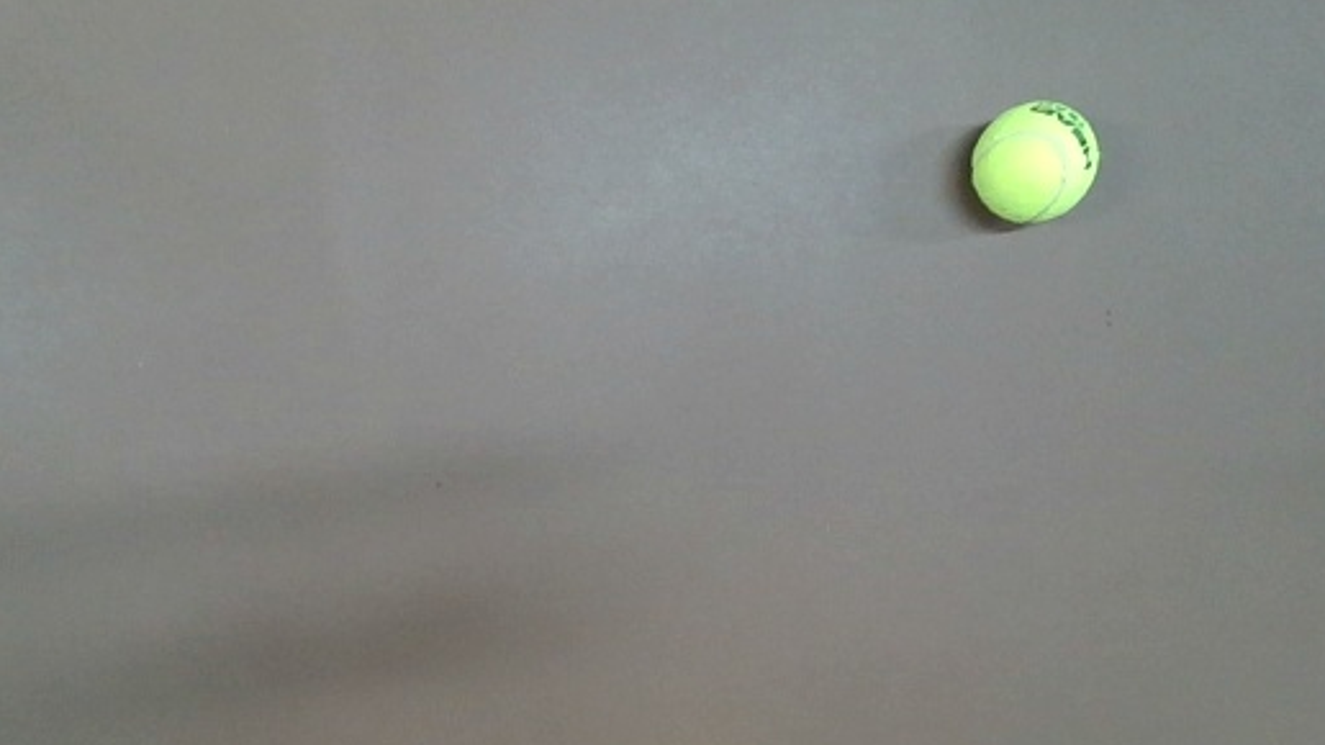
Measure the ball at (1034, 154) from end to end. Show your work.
Actual span ≈ 6.6 cm
Opposite edges: (1034, 101), (1034, 222)
Span in the image = 222 − 101 = 121 px
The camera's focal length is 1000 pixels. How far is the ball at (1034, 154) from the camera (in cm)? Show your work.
Depth = focal length × actual span / span in the image = 1000 × 6.6 / 121 = 54.5 cm
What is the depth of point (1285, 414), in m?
0.63
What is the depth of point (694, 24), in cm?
58.6
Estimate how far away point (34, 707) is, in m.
0.66
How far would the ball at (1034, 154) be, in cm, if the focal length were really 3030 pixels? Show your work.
Depth = focal length × actual span / span in the image = 3030 × 6.6 / 121 = 165.3 cm
